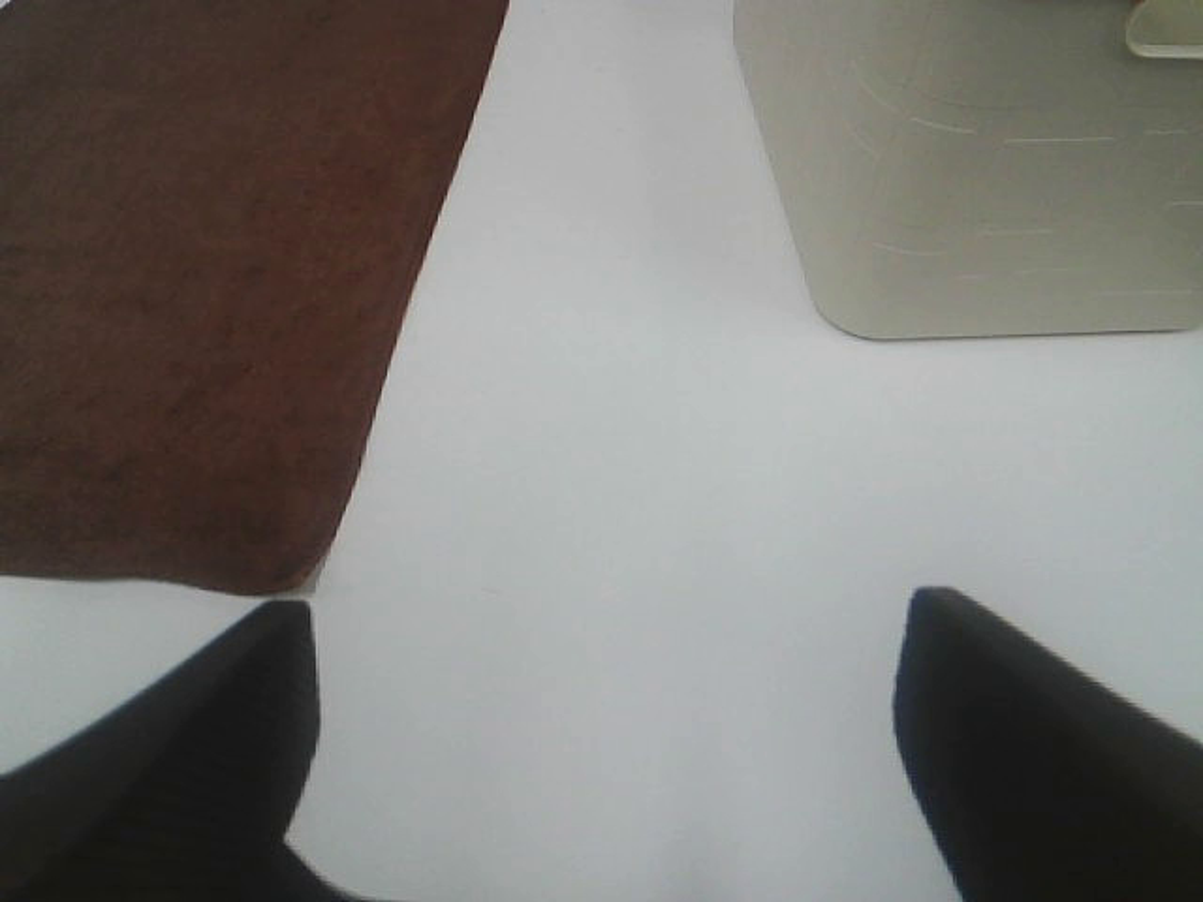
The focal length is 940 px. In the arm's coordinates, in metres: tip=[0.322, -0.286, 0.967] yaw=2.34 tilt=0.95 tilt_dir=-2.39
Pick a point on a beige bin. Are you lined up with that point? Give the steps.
Beige bin: at (978, 170)
Going straight down, the gripper lands at: (566, 899)
Offset right in the picture ≈ 0.159 m
Offset up in the picture ≈ 0.249 m
Picture right, in the arm's axes = (cos(yaw), sin(yaw)) = (cos(2.34), sin(2.34)) = (-0.696, 0.718)
Picture up, in the arm's axes = (-sin(yaw), cos(yaw)) = (-0.718, -0.696)
Move = offset right · picture right + offset up · picture up = 0.159 · (-0.696, 0.718) + 0.249 · (-0.718, -0.696) = (-0.289, -0.059) m
Goal = tip + move = (0.322, -0.286) + (-0.289, -0.059) = (0.033, -0.345) m
Length of the move = √((-0.289)² + (-0.059)²) = 0.295 m
Lined up (within 0.02 m)? 0.295 ≥ 0.02, so no
